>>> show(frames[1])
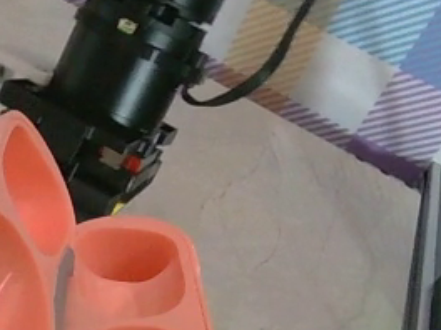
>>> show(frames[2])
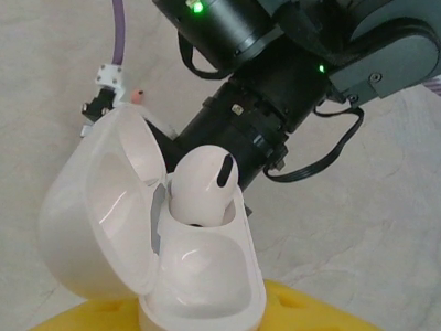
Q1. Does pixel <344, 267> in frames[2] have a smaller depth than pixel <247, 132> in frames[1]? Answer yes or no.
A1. yes

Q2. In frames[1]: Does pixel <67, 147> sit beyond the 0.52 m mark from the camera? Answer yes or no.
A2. no

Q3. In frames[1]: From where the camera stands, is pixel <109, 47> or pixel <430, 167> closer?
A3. pixel <109, 47>

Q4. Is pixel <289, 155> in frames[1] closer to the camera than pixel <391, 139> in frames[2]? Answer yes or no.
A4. no

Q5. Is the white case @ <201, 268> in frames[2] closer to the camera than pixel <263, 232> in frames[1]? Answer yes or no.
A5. yes

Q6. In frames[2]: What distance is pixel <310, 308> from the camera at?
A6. 0.076 m

